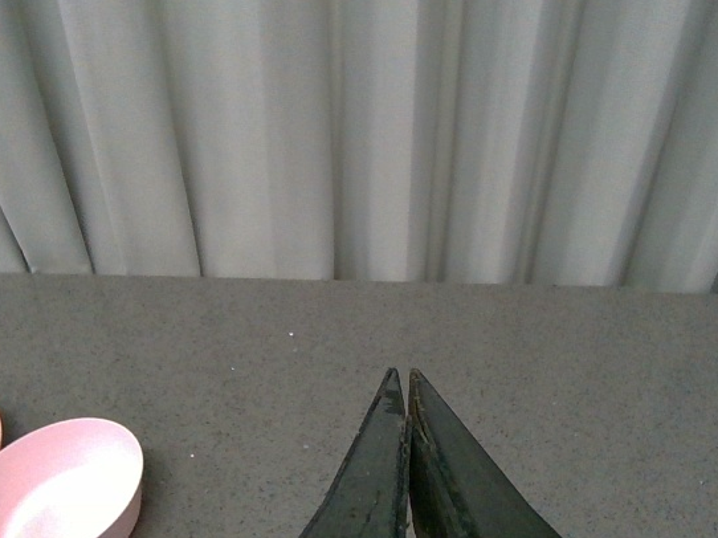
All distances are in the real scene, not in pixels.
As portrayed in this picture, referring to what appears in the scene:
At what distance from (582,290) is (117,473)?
550 mm

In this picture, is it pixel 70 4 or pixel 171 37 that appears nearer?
pixel 70 4

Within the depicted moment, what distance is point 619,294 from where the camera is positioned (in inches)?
25.84

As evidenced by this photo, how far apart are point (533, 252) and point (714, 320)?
21.8 centimetres

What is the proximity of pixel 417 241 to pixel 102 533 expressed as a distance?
462 millimetres

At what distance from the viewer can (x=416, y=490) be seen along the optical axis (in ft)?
0.27

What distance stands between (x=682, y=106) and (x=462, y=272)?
317 mm

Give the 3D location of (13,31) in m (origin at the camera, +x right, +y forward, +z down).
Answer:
(-0.351, 0.521, -0.242)

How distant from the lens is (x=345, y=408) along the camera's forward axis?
0.49 metres

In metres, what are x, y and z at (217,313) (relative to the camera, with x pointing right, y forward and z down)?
(-0.165, 0.614, 0.052)

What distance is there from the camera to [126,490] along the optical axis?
0.40 meters

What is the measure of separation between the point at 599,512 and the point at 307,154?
44.2 centimetres

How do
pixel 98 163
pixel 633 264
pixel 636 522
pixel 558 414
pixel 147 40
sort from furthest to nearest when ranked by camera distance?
1. pixel 633 264
2. pixel 98 163
3. pixel 147 40
4. pixel 558 414
5. pixel 636 522

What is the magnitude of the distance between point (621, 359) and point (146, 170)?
55.7 cm

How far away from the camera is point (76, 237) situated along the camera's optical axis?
2.138ft

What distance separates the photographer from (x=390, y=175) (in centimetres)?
61.9

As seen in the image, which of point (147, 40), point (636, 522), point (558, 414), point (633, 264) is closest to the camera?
point (636, 522)

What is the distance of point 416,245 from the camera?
2.203 ft

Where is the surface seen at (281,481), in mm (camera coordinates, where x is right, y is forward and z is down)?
(-62, 419, 169)

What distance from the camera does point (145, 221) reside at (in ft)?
2.07

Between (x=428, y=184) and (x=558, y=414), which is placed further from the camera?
(x=428, y=184)

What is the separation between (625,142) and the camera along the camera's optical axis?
593 millimetres
